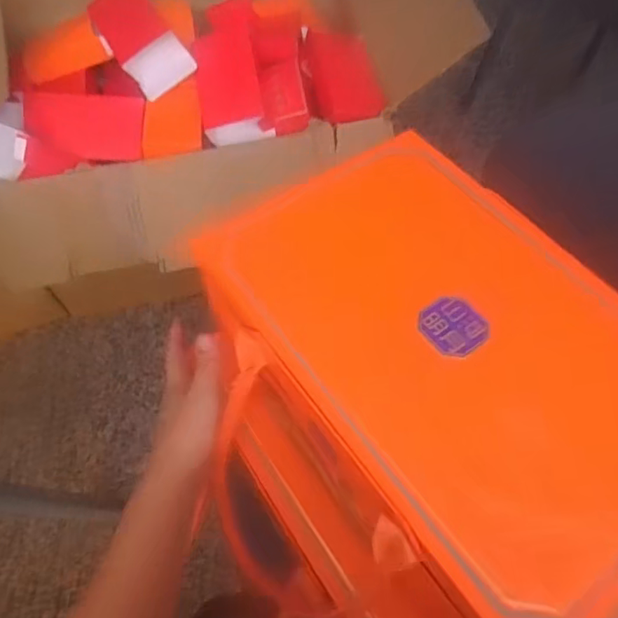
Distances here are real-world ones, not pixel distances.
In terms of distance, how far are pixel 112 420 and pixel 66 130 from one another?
1.865ft

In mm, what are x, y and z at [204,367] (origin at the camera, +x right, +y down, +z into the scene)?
(-94, 53, 471)

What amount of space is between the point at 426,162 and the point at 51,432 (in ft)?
3.144

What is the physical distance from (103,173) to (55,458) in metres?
0.595

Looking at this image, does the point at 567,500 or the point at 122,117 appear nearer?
the point at 567,500

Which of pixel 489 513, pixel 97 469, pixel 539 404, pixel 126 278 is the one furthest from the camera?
pixel 126 278

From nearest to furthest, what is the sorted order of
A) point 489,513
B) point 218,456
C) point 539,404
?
point 489,513 → point 539,404 → point 218,456

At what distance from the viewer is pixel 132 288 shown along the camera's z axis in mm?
1947

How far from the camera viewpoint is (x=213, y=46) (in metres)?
0.875

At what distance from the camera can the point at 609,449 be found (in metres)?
0.329

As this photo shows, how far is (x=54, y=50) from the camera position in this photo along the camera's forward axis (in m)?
0.881

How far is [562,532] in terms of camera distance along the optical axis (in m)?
0.306

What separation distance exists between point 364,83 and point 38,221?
57.0cm

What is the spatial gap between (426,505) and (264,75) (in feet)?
2.560

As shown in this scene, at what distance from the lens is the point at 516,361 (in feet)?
1.173

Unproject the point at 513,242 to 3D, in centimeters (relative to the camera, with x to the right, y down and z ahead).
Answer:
(15.6, -5.1, 40.1)

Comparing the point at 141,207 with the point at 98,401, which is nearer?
the point at 141,207

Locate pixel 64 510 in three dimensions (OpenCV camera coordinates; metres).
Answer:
(-0.475, 0.392, 1.019)

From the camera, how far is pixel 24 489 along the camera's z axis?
1.026 m

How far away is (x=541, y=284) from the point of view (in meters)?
0.382

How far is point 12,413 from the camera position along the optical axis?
1.092 m

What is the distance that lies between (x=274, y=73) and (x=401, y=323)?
65.7 cm
